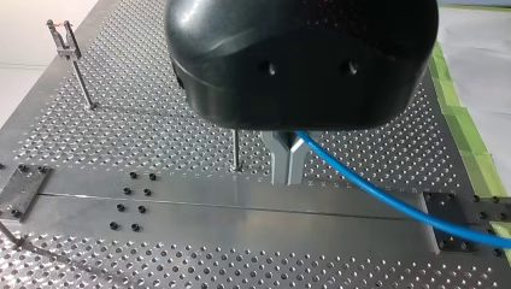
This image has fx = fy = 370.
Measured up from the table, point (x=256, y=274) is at 0.0 inches.
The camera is 17.9 inches above the table.
